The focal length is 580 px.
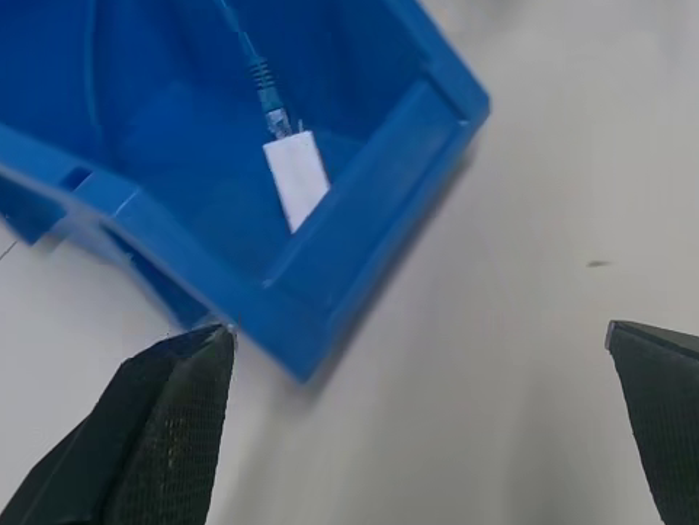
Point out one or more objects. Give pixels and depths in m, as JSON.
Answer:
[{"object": "coupler", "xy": [297, 181], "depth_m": 0.223}]

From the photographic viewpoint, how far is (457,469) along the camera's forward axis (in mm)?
162

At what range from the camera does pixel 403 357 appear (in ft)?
0.618

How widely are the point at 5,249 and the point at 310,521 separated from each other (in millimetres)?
189

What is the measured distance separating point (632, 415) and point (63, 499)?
0.084 m

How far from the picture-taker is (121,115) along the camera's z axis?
10.88 inches

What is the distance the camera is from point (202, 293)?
0.510 feet

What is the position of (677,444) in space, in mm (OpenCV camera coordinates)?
(47, 26, 77)

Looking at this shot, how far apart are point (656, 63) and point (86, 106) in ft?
0.825

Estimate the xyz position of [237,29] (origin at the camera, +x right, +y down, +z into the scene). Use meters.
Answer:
(-0.046, -0.096, 0.242)

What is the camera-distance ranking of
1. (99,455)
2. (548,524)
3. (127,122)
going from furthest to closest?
(127,122), (548,524), (99,455)

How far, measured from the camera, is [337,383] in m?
0.188

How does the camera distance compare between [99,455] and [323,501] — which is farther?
[323,501]

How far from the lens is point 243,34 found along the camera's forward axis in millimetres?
243

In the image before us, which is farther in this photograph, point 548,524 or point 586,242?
point 586,242

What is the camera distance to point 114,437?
6.5 centimetres

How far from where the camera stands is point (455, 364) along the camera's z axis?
182 mm
